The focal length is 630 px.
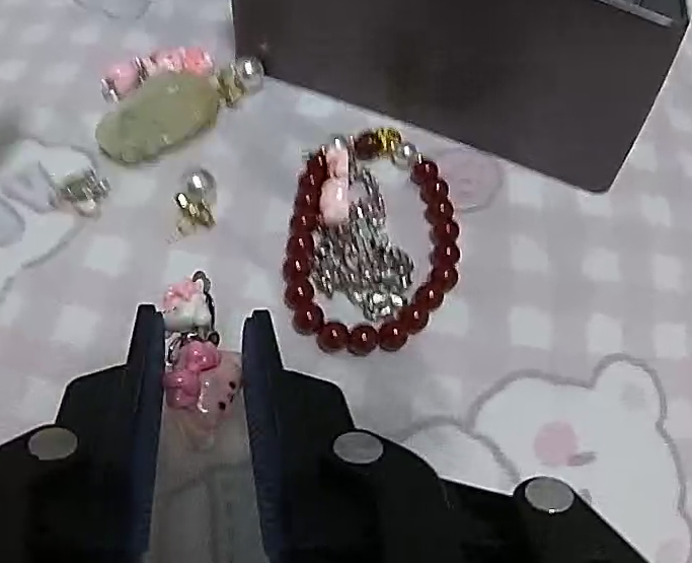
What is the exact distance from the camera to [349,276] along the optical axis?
0.170 metres

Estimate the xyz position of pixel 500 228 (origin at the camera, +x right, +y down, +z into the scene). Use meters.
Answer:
(0.047, -0.015, 0.186)

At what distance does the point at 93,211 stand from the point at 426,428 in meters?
0.114

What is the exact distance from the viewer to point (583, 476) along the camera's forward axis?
14.9 centimetres

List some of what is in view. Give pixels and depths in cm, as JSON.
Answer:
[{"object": "pink charm", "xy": [186, 382], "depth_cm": 13.8}]

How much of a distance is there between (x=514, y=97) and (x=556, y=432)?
0.096 meters

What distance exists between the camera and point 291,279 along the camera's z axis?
169mm

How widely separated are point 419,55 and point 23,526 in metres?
0.164

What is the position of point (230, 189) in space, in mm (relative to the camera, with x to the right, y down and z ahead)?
(-35, -28, 186)

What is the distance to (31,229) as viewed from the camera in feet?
0.563

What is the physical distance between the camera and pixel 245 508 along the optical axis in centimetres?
13.9

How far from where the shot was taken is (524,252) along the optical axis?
18.3 centimetres

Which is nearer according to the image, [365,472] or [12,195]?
[365,472]

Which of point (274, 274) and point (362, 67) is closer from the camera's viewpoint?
point (274, 274)

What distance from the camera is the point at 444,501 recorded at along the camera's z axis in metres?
0.076

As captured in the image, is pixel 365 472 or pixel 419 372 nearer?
pixel 365 472

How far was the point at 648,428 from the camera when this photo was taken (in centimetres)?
15.6

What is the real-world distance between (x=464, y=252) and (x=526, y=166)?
0.138 feet
